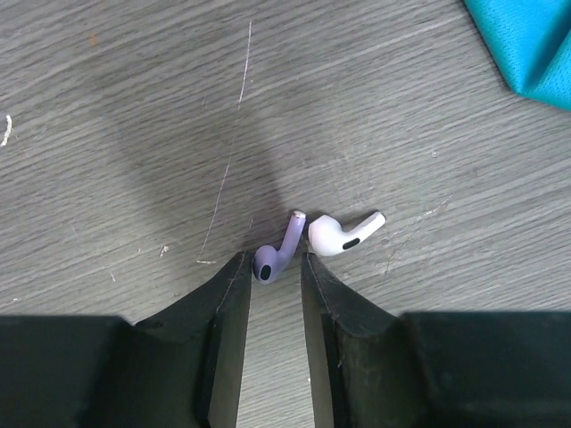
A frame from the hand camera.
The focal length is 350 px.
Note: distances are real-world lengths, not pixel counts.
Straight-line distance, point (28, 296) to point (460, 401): 17.4 centimeters.
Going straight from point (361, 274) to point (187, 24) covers 12.1 centimeters.
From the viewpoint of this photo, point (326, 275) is 11.1 centimeters away.
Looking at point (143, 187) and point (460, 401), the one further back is point (143, 187).
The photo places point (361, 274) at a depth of 15.7 centimeters.
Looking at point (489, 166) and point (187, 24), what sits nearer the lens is point (187, 24).
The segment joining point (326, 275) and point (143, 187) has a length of 8.0 centimeters.
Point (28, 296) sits 14.9 centimeters from the camera.
